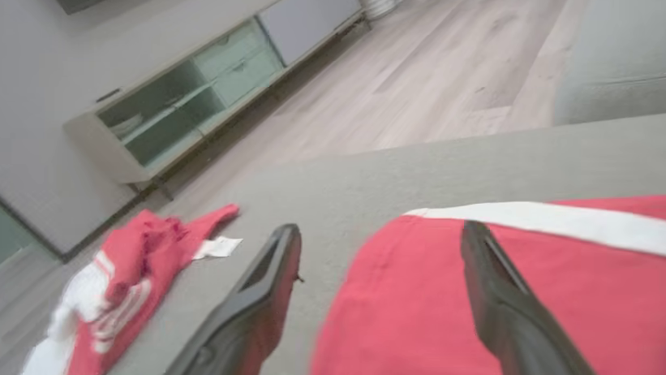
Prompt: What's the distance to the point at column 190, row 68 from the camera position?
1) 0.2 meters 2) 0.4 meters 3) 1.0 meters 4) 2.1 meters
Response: 4

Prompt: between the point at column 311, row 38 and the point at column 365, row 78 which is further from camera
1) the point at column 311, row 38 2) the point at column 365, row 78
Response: 1

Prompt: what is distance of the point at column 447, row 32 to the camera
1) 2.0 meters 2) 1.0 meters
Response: 1

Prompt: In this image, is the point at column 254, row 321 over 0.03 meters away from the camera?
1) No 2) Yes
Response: 2

